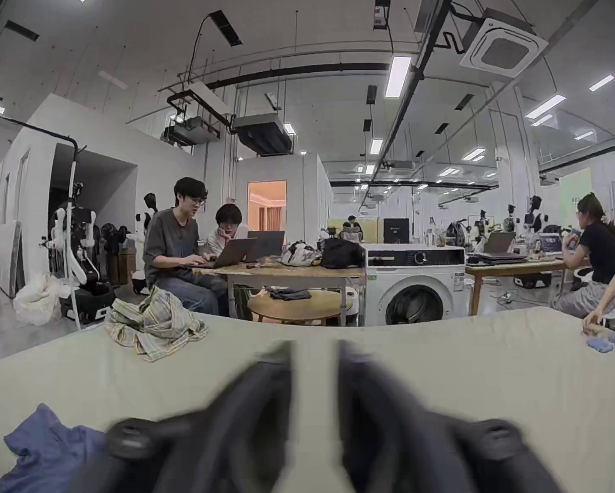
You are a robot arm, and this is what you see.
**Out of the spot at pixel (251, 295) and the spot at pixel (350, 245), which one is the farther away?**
The spot at pixel (251, 295).

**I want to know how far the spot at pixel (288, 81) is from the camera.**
17.6 ft.

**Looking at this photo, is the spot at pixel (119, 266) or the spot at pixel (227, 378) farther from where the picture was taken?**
The spot at pixel (119, 266).

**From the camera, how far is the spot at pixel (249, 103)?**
19.7 ft.

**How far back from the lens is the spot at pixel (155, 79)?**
14.7 ft.

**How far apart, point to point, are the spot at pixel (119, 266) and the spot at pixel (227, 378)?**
14.7 ft.

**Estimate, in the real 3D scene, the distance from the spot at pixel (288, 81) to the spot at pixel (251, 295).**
19.5 ft.

